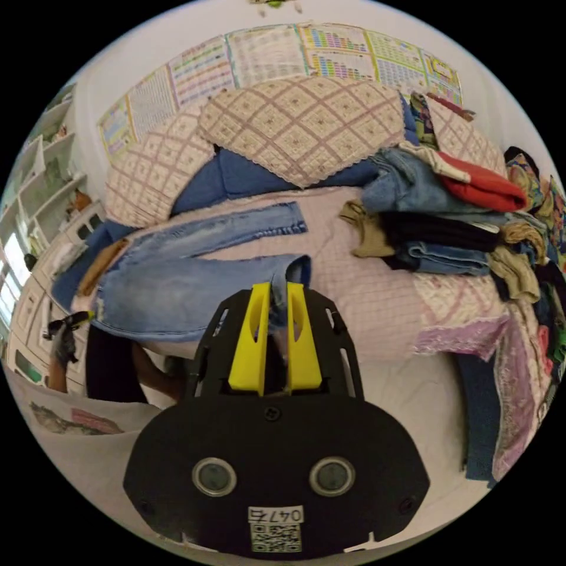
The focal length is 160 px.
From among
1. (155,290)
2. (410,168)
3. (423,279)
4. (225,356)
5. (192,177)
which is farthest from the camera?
(192,177)

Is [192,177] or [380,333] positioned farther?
[192,177]

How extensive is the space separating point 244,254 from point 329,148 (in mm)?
507

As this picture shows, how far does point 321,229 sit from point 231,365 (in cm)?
40.5

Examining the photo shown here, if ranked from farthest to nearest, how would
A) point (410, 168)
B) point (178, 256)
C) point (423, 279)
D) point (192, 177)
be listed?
point (192, 177), point (178, 256), point (423, 279), point (410, 168)

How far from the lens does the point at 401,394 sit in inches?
20.89

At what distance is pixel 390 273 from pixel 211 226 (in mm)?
541

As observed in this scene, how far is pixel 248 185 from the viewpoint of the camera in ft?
1.959

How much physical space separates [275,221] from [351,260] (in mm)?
253

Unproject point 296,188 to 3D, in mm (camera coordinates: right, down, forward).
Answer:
(47, -405, 611)

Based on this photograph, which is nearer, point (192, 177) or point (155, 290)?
point (155, 290)

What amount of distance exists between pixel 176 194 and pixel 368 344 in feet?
2.929

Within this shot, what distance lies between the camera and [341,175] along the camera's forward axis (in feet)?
1.725

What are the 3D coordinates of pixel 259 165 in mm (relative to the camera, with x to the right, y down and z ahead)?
(-99, -464, 530)

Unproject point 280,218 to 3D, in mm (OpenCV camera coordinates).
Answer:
(-13, -204, 466)

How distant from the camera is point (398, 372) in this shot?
59.5cm

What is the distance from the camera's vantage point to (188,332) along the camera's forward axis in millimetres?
293

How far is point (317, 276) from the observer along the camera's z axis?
0.310 metres

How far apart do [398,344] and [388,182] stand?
12.20 inches

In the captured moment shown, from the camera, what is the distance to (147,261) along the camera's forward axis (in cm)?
45.5

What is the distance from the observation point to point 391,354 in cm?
27.8

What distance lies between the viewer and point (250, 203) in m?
0.581

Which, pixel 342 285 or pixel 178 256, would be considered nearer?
pixel 342 285
